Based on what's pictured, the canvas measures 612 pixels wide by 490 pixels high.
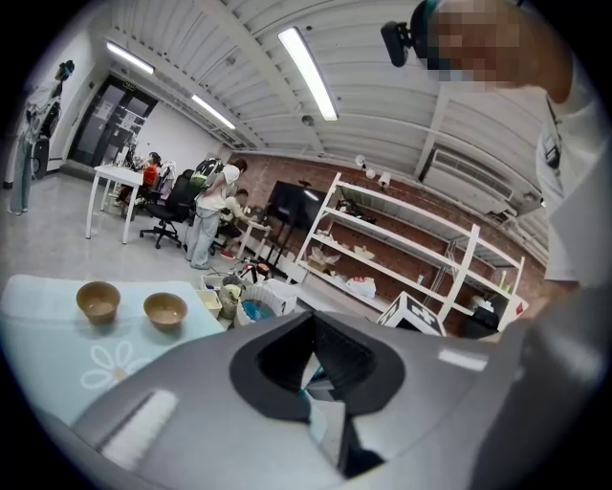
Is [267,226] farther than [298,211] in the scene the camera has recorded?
Yes

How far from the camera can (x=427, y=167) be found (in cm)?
178.1

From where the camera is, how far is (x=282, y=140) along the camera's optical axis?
3335 mm

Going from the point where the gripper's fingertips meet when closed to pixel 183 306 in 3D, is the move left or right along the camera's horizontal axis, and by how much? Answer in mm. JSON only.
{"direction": "left", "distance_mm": 353}

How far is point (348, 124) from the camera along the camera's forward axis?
2.003m

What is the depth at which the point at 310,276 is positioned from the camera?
267.6 cm

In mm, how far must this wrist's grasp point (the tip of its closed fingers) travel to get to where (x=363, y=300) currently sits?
1833

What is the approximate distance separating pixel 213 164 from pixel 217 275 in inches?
57.10

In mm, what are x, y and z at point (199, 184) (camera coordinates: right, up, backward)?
(-1305, 710, -1414)

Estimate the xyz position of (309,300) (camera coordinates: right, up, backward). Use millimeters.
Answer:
(11, -828, -1993)

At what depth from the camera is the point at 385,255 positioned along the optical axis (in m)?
2.267

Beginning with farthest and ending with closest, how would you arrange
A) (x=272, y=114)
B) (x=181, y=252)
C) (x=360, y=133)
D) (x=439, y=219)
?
(x=272, y=114) > (x=360, y=133) > (x=181, y=252) > (x=439, y=219)

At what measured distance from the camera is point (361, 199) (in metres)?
2.252

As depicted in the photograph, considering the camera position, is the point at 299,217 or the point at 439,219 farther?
the point at 299,217

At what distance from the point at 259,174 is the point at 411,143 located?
364.1 centimetres

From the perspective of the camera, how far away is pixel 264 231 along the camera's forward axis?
323.0 cm

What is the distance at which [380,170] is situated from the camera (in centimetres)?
236.8

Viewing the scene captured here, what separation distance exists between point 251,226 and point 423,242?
302.5 centimetres

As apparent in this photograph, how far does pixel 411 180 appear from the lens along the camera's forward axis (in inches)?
82.96

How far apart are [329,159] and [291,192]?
1.163 meters

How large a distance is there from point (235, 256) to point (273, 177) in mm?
2226

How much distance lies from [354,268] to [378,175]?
1.814m

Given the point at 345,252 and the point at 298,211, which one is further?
the point at 298,211

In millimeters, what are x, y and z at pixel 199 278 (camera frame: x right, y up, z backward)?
(-1309, -426, -1466)

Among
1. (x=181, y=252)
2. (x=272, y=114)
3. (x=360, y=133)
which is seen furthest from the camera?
(x=272, y=114)

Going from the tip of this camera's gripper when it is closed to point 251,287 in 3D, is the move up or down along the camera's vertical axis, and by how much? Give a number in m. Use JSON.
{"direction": "down", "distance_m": 0.332}

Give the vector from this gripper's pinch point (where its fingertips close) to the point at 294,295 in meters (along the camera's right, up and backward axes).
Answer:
(-0.150, -0.454, -1.253)
